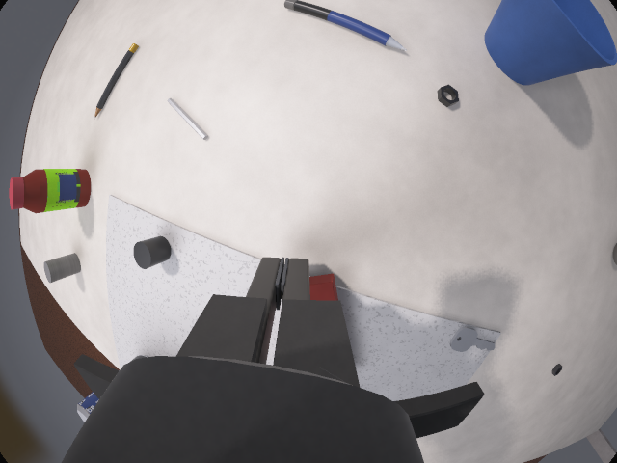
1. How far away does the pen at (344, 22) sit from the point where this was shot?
11.5 cm from the camera.
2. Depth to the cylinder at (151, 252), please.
The cylinder at (151, 252) sits about 14.4 cm away.
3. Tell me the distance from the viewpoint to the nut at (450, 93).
It's about 11.8 cm away.
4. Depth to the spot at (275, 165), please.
14.6 cm, roughly.
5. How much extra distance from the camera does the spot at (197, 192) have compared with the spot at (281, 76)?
Close to 2.2 cm.
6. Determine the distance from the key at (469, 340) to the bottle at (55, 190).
Close to 38.9 cm.
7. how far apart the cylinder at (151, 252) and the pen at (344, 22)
It's about 21.0 cm.
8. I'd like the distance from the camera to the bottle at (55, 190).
Maybe 13.2 cm.
